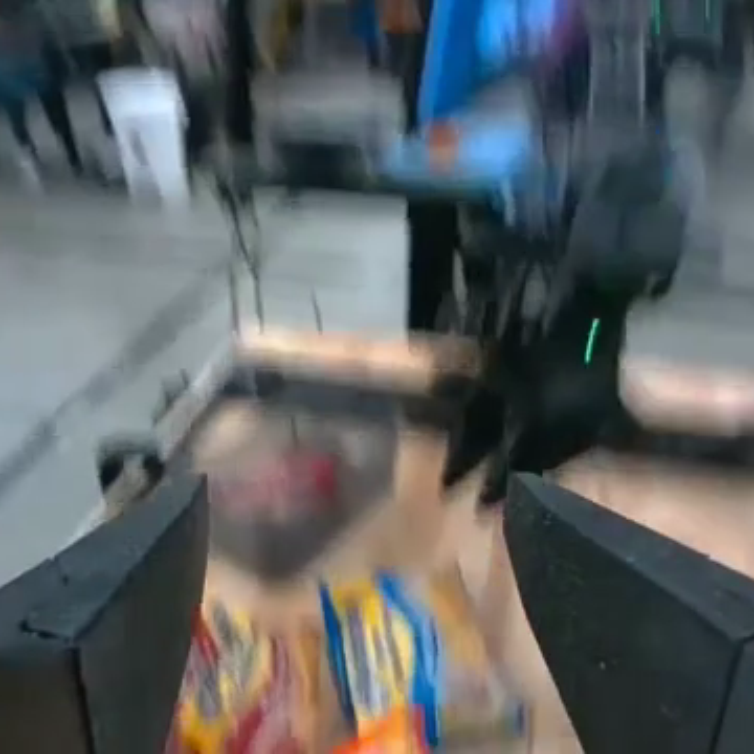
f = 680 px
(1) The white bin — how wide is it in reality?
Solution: Around 0.45 meters.
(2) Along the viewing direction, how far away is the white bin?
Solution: Around 4.31 meters.
